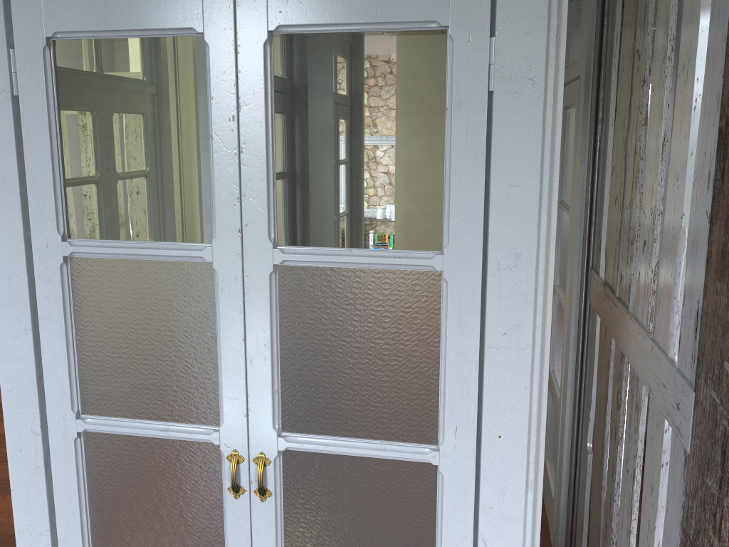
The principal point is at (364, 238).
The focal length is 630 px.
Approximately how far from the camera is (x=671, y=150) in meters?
1.35

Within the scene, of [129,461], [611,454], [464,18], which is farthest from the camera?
[611,454]

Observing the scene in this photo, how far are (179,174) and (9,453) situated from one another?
0.83 metres

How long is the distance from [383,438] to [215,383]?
0.40 meters

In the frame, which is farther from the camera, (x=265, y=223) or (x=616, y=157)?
(x=616, y=157)

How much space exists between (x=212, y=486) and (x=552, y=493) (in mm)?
1978

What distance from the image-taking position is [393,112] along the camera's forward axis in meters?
1.27

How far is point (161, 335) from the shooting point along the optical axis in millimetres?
1450

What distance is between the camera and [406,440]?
1.38m

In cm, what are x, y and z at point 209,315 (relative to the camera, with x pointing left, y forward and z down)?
(35, 142, 17)

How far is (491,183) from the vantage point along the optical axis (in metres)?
1.24

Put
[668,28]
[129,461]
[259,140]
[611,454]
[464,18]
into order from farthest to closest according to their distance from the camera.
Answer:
[611,454]
[129,461]
[668,28]
[259,140]
[464,18]

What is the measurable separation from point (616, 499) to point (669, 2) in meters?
1.32

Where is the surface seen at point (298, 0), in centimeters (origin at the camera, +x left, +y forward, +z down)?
(13, 126, -47)

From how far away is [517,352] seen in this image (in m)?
1.28

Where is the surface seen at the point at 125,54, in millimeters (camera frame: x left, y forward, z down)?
(513, 1354, -395)

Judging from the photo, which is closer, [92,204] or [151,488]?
[92,204]

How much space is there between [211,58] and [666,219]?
3.38 ft

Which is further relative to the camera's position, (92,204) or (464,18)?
(92,204)

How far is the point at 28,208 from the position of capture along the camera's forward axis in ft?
4.76

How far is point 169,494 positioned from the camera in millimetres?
1516

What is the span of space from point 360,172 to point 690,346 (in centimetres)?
72

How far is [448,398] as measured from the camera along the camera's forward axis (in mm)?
1336
